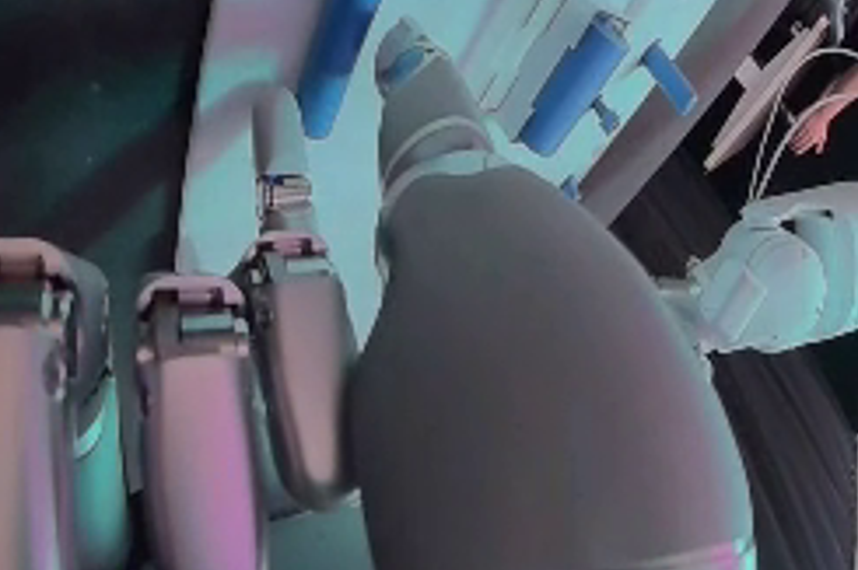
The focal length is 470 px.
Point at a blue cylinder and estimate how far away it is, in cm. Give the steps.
Position in the image: (579, 78)
Endpoints: (531, 149), (613, 27)
Size in the image = √((613 − 531)² + (149 − 27)²) = 147 px
Actual size ≈ 6.0 cm
Depth = focal length × actual size ÷ size in the image = 470 × 6.0 ÷ 147 = 19.2 cm
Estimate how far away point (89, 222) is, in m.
0.13
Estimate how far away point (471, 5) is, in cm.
16.4
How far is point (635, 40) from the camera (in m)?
0.26
